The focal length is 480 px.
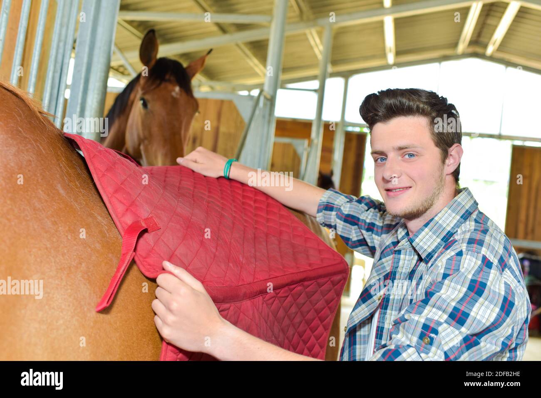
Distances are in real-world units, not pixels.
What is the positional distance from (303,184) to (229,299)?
74 cm

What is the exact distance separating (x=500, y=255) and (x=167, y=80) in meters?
2.71

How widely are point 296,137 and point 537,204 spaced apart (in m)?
5.75

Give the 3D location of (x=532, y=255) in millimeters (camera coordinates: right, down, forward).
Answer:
(5195, 1121, 9453)

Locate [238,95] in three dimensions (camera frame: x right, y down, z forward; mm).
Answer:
(-298, -954, 4414)

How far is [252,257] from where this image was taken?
40.6 inches

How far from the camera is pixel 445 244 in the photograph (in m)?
1.12

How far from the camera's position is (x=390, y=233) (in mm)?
1374

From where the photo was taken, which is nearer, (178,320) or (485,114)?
(178,320)

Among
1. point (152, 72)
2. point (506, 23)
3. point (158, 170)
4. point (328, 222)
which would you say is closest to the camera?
point (158, 170)

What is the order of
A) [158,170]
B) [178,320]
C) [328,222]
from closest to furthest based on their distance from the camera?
[178,320], [158,170], [328,222]

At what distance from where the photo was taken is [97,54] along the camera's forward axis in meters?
1.55

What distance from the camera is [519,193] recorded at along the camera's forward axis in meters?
11.1

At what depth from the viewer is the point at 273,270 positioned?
105 cm

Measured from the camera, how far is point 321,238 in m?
1.49

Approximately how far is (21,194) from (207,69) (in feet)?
33.6

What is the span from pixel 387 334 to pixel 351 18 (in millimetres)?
7372

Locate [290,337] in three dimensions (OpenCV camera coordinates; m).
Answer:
(0.05, 0.33, 1.12)

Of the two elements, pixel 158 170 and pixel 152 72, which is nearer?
pixel 158 170

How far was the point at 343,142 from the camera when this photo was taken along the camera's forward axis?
1195 cm

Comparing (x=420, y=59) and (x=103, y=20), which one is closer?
(x=103, y=20)

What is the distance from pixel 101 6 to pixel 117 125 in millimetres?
1851

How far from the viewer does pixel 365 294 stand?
4.27ft
